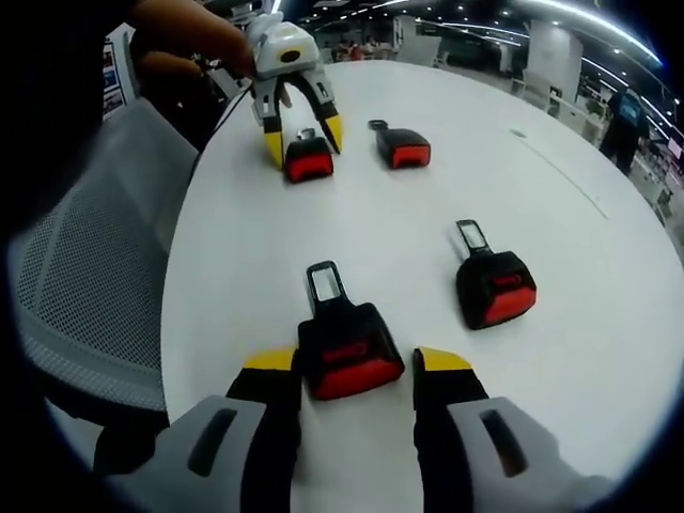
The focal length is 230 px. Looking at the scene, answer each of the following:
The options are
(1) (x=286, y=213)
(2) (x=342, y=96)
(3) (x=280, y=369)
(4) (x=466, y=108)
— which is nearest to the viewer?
(3) (x=280, y=369)

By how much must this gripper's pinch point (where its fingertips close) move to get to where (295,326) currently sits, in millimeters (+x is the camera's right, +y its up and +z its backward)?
(-40, 12, -19)

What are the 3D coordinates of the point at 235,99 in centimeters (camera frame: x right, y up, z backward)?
(-47.3, 63.9, -69.4)

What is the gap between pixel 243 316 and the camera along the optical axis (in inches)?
5.92

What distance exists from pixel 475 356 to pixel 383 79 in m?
0.851

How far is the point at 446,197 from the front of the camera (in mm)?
209

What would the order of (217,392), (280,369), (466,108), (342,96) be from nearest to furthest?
(280,369) < (217,392) < (466,108) < (342,96)

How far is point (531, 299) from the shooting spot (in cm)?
11.2

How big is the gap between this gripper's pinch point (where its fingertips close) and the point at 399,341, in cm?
2.9

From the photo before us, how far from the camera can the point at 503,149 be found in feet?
0.911

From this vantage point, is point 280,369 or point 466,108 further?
point 466,108

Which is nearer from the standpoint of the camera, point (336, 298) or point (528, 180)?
point (336, 298)

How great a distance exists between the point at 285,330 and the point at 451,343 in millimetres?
110

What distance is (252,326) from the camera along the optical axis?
0.145m

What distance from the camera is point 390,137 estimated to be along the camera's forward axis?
0.241 meters

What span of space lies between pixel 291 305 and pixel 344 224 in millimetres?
83

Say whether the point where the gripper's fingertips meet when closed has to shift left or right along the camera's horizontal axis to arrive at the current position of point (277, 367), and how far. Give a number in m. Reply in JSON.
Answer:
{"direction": "left", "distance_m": 0.036}

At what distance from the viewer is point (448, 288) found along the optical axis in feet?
0.495

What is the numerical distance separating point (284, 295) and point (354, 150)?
21.3 cm

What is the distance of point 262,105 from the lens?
8.67 inches

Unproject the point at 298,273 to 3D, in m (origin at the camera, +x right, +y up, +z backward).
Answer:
(-0.039, -0.015, -0.170)

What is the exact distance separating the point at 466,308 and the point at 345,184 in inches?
6.63

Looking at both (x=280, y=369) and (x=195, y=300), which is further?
(x=195, y=300)

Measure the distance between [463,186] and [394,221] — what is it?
0.100m

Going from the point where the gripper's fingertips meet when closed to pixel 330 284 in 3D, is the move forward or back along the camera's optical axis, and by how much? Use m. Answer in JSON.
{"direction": "forward", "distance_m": 0.036}

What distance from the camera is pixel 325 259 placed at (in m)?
0.175

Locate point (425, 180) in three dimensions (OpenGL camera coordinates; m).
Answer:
(0.083, 0.080, -0.228)
